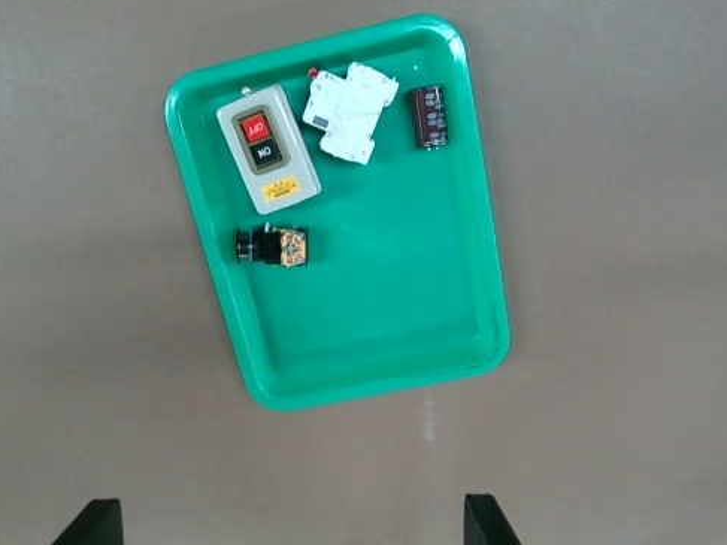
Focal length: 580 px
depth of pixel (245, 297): 55.1 centimeters
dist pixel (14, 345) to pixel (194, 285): 20.8 centimeters
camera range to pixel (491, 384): 59.7 centimeters
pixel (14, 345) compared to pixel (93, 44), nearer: pixel (93, 44)
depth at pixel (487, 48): 51.1 centimeters
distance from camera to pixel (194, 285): 56.6 centimeters
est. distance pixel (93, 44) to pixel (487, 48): 34.7 centimeters
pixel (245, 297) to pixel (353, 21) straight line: 26.7 centimeters
